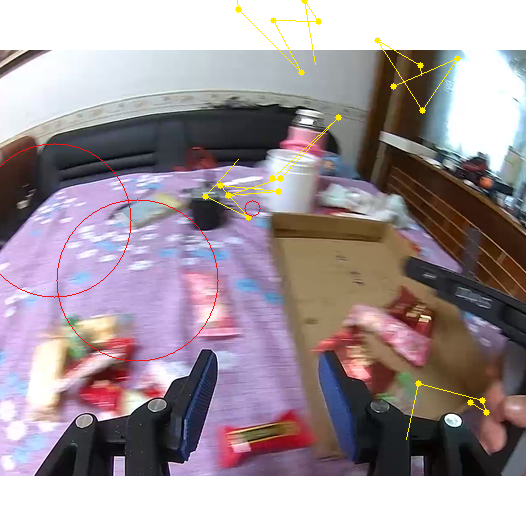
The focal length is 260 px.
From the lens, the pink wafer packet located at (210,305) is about 249 mm away.
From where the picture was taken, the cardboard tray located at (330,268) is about 329 mm away.
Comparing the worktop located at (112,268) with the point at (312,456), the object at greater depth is the worktop located at (112,268).
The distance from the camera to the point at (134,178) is 560 mm.
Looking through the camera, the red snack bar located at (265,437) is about 153 mm away.
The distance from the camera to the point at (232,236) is 378 mm.
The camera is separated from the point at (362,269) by 336 mm.
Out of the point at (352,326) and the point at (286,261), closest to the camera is the point at (352,326).
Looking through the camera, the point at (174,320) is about 247 mm away.
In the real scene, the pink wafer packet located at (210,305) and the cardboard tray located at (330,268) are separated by 165 mm, point to point.
